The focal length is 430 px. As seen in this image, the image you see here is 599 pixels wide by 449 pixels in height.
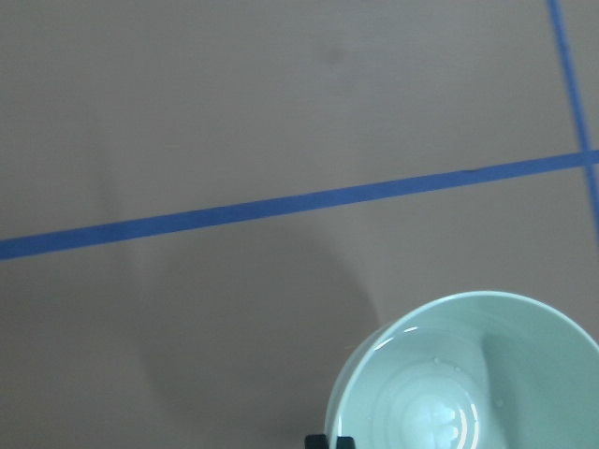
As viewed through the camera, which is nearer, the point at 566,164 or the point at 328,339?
the point at 328,339

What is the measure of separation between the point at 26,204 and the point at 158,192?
2.54 inches

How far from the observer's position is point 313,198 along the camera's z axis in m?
0.257

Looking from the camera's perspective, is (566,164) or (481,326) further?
(566,164)

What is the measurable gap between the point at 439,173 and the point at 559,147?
9.8 cm

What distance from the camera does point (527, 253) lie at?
0.291 meters

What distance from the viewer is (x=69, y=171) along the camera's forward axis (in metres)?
0.227

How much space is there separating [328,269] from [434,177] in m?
0.093

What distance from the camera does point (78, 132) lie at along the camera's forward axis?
230mm

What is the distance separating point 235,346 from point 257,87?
0.490 ft

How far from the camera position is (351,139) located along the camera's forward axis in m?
0.267

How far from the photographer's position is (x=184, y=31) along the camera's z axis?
248mm

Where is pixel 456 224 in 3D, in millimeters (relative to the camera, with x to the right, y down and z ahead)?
(101, -1, 280)

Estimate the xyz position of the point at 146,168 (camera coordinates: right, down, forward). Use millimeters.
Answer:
(-83, -31, 236)

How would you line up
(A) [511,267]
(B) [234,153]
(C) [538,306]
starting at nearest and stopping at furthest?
(C) [538,306] → (B) [234,153] → (A) [511,267]

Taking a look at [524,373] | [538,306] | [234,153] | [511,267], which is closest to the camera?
[538,306]

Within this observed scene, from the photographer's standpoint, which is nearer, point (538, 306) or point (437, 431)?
point (538, 306)

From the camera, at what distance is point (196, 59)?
248 millimetres

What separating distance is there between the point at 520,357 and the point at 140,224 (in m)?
0.203

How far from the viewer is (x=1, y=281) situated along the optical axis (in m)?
0.214

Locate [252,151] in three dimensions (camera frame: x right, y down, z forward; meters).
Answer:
(-0.027, -0.044, 0.251)

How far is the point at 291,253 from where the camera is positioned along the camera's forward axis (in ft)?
0.824

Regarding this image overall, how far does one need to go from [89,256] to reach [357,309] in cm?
15.1
